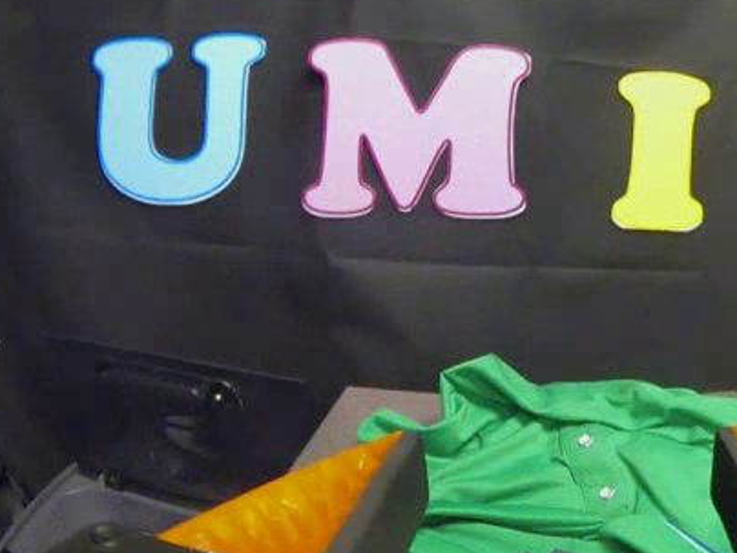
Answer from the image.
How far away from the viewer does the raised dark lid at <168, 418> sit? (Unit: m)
0.629 m
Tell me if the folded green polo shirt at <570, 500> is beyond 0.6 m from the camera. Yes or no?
No
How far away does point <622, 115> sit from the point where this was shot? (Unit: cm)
87.7 cm
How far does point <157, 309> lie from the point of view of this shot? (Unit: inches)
40.8 in
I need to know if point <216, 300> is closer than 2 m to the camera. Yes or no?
Yes
